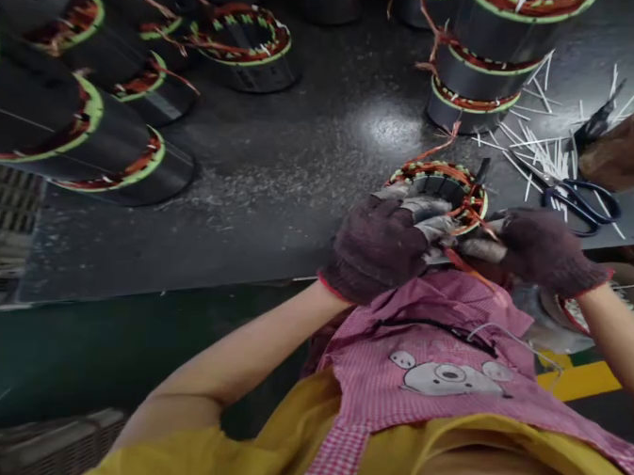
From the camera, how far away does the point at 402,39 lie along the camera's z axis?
449mm

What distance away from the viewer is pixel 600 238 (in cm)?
29.5

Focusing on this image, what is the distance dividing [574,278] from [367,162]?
311 mm

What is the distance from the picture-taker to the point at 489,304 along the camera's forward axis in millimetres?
463

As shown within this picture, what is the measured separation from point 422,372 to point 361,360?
0.240 ft

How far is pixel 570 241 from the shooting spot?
23.1cm

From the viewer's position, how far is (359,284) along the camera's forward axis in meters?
0.278

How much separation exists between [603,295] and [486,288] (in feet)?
0.873

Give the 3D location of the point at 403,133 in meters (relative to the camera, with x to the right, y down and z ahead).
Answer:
(0.123, -0.200, 0.406)

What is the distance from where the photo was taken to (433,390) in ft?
0.940

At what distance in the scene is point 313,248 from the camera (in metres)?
0.379

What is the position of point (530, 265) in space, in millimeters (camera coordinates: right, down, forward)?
(200, 37, 237)

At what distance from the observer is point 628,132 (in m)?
0.239

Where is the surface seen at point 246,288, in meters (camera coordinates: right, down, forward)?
(-0.244, 0.255, 1.254)

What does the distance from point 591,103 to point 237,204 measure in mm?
558

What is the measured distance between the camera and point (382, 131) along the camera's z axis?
412mm
